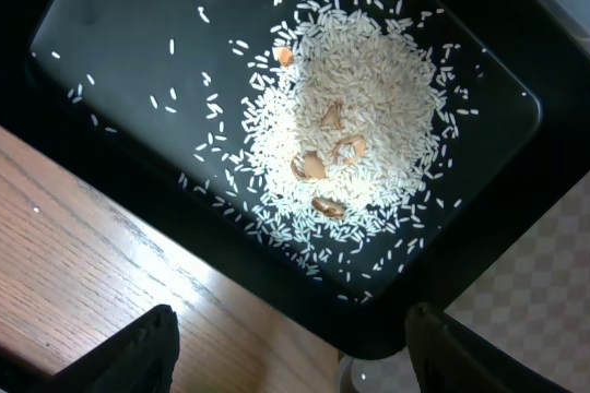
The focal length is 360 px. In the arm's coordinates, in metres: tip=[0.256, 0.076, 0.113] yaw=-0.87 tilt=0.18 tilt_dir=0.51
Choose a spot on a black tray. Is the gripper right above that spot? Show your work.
Black tray: pixel (555, 126)
Spot straight below the gripper: (281, 197)
Offset right in the image ≈ 0.150 m
Offset up in the image ≈ 0.045 m
Image right, in the arm's axes = (cos(yaw), sin(yaw)) = (cos(-0.87), sin(-0.87)) = (0.645, -0.764)
Image up, in the arm's axes = (-sin(yaw), cos(yaw)) = (0.764, 0.645)
Move = offset right · image right + offset up · image up = 0.150 · (0.645, -0.764) + 0.045 · (0.764, 0.645) = (0.131, -0.086) m
New position = tip + move = (0.256, 0.076) + (0.131, -0.086) = (0.387, -0.010) m
Distance to move = √(0.131² + (-0.086)²) = 0.157 m
Lined up (within 0.02 m)? 0.157 ≥ 0.02, so no
